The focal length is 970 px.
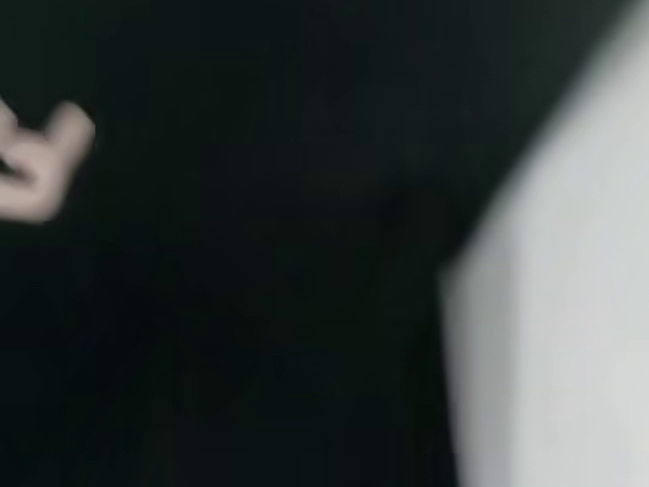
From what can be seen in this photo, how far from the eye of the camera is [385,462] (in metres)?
0.276

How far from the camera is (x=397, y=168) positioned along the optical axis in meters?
0.322

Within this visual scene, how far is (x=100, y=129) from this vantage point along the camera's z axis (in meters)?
0.370

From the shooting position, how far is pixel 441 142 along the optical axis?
0.323 m

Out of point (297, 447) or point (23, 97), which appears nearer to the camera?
point (297, 447)

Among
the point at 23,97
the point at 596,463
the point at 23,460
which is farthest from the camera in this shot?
the point at 23,97

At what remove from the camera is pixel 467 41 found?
34.1 cm

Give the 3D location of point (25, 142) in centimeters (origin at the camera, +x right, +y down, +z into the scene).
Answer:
(-11.6, -3.9, 37.7)

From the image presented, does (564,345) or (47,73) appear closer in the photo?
(564,345)

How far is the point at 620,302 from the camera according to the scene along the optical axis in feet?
0.918

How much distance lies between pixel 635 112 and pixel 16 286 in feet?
0.706

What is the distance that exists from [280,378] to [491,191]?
8.8cm

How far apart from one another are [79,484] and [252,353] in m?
0.065

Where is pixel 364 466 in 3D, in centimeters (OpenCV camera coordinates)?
(1.1, 6.3, 27.7)

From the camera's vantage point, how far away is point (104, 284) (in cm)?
33.2

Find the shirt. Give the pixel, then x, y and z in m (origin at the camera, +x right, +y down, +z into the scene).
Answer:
[189, 400], at (-0.042, 0.049, 0.302)

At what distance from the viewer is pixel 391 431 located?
28.0 cm

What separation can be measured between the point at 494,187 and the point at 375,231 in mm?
40
